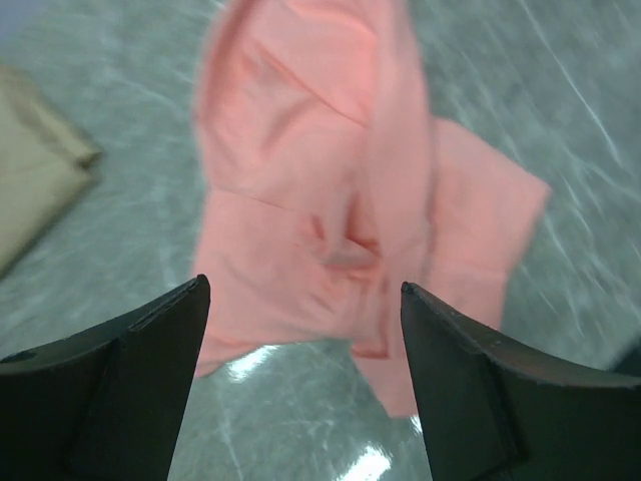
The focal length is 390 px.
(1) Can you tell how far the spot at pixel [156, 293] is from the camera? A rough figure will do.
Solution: The spot at pixel [156, 293] is at a depth of 38 centimeters.
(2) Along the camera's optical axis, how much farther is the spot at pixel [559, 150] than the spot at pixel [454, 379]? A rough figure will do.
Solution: The camera's distance to the spot at pixel [559, 150] is greater than its distance to the spot at pixel [454, 379] by 26 centimeters.
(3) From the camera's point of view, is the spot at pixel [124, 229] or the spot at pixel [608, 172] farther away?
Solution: Between the spot at pixel [608, 172] and the spot at pixel [124, 229], the one lying at greater depth is the spot at pixel [124, 229].
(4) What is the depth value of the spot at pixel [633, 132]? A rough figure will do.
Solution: The camera depth at the spot at pixel [633, 132] is 35 centimeters.
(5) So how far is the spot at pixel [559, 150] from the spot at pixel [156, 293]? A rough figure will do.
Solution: The segment joining the spot at pixel [559, 150] and the spot at pixel [156, 293] has a length of 40 centimeters.
